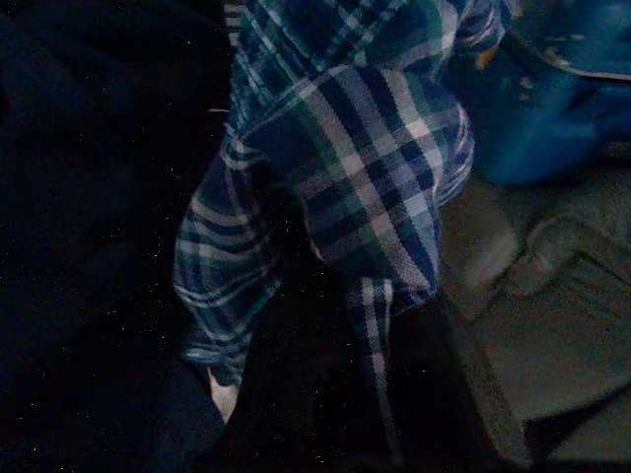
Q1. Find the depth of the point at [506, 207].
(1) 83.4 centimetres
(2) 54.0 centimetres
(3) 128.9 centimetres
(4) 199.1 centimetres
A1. 2

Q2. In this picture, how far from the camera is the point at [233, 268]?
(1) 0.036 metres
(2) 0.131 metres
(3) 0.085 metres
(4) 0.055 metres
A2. 3

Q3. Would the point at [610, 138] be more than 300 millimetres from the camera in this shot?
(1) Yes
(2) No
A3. 1

